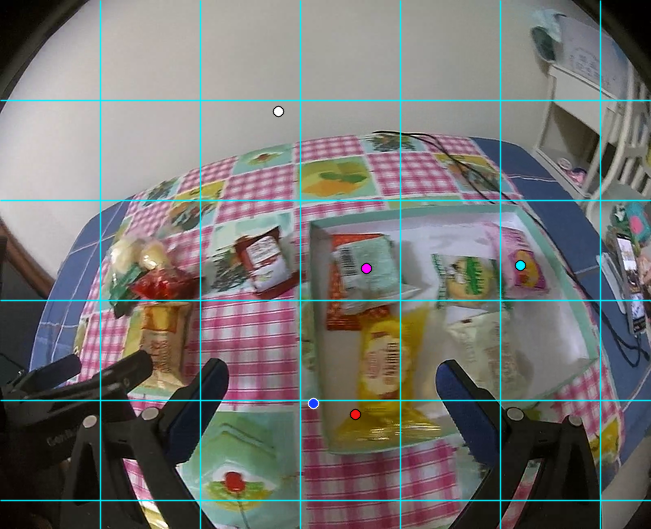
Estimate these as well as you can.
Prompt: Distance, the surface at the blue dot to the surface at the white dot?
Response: roughly 19.2 inches

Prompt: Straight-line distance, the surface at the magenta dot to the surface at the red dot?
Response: roughly 4.8 inches

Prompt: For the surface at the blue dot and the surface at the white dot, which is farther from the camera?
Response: the surface at the white dot

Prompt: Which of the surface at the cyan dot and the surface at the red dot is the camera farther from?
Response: the surface at the cyan dot

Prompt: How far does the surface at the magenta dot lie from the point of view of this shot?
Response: roughly 8.6 inches

